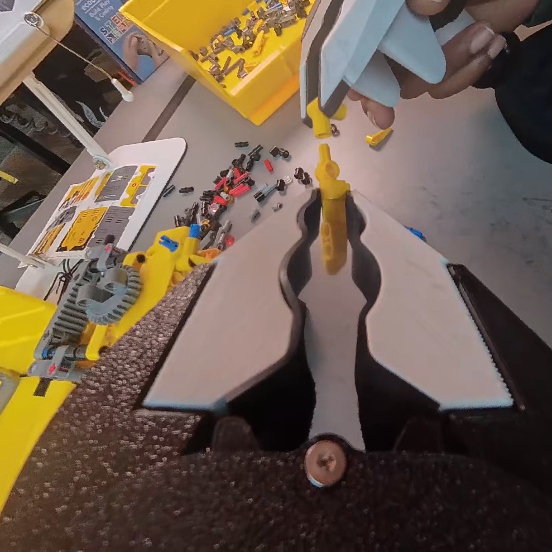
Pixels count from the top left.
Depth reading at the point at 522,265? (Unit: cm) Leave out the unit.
18.1
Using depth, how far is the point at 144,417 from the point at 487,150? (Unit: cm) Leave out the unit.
24.8
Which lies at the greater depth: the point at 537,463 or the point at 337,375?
point at 337,375
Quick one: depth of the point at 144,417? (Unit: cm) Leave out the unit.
7.0
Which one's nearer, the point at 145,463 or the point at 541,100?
point at 145,463
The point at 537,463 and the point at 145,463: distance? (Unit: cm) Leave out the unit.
6.0
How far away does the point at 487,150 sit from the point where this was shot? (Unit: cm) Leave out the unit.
21.9
